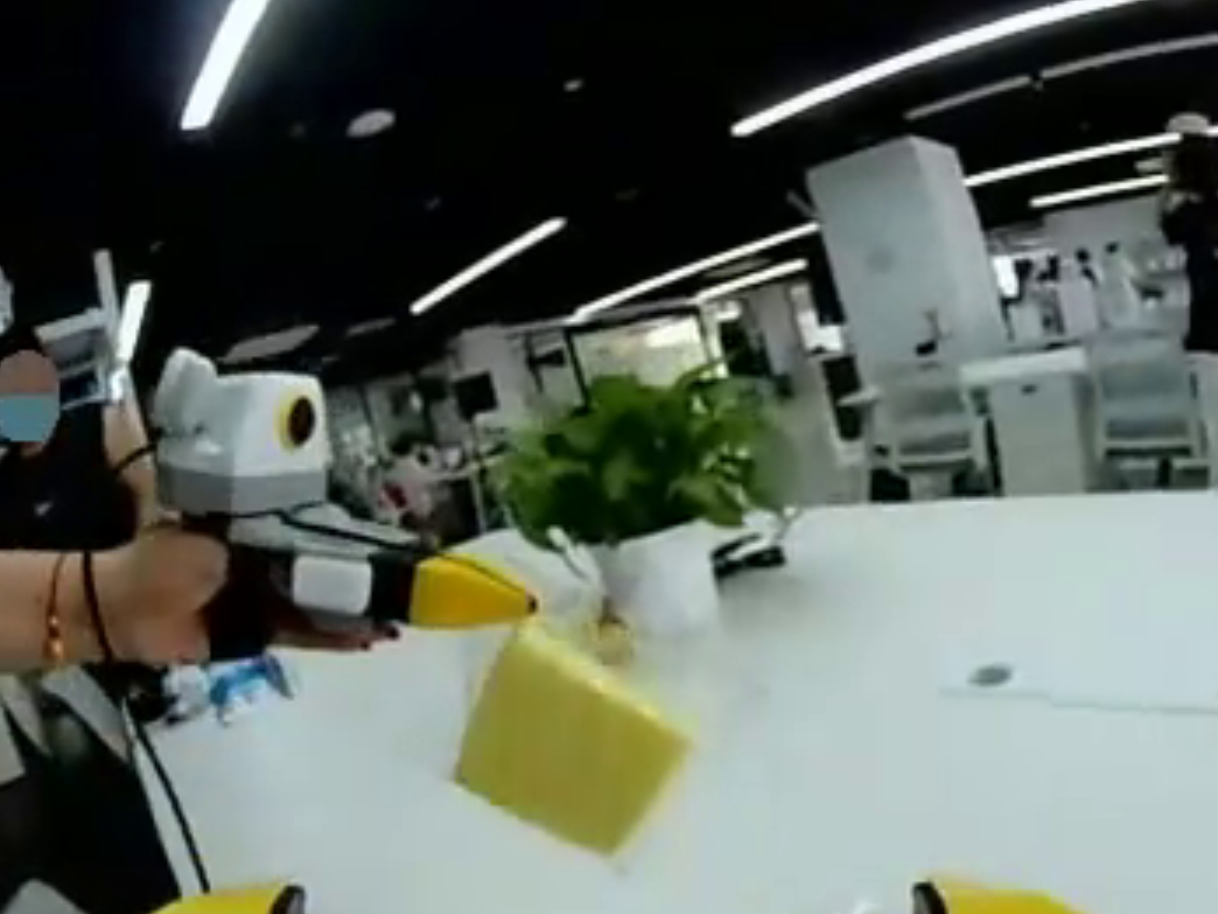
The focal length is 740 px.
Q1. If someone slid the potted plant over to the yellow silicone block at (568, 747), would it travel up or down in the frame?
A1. down

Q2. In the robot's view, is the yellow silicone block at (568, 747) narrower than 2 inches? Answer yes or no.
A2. No.

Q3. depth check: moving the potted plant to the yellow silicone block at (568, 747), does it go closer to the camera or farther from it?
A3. closer

